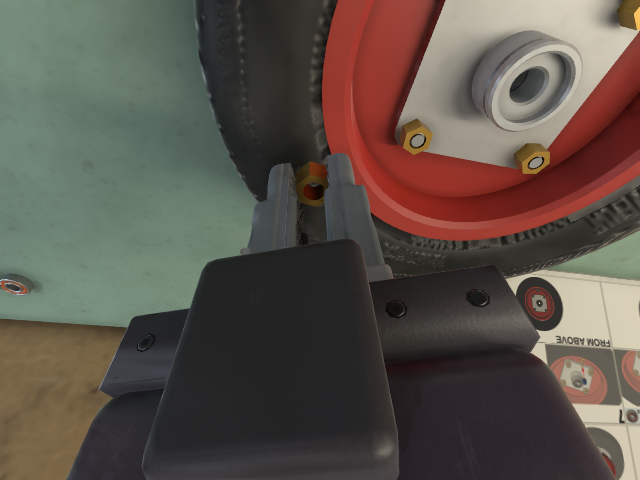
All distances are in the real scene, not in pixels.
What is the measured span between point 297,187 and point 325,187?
0.044 feet

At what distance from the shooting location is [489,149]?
21.6cm

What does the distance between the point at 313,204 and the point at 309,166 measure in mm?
19

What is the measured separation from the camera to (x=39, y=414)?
0.396 metres

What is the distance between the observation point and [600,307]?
408 mm

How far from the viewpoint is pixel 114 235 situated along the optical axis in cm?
35.3

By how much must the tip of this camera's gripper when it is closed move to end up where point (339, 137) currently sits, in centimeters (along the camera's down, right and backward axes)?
(-3.2, 1.5, -2.6)

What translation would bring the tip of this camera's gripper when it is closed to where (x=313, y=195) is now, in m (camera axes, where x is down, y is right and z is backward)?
(0.007, 0.000, 0.000)

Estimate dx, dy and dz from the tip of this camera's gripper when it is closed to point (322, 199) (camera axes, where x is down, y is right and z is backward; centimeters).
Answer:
(0.9, 0.4, 0.4)

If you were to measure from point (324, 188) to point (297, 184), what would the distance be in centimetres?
1.3

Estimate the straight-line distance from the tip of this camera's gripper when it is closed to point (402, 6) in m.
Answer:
0.108

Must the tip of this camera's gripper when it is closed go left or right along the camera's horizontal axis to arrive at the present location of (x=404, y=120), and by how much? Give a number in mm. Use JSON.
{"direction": "right", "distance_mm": 58}

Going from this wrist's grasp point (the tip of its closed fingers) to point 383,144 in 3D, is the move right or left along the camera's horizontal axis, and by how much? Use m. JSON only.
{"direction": "right", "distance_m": 0.049}

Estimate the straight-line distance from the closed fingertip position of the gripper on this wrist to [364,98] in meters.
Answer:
0.081

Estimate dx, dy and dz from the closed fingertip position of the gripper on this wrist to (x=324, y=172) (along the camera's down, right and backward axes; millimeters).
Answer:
(-3, 5, 8)

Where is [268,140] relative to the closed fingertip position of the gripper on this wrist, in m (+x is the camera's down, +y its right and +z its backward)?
(-0.028, -0.027, -0.021)

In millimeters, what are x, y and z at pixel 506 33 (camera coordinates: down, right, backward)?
(-113, 102, -167)

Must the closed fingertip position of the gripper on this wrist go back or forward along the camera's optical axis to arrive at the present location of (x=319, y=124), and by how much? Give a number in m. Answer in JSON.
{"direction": "forward", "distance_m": 0.020}

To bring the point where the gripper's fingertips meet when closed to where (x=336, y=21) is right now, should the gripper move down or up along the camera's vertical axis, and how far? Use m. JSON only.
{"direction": "up", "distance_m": 0.072}

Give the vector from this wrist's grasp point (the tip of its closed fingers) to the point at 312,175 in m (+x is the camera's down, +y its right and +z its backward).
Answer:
(-0.001, 0.000, 0.013)
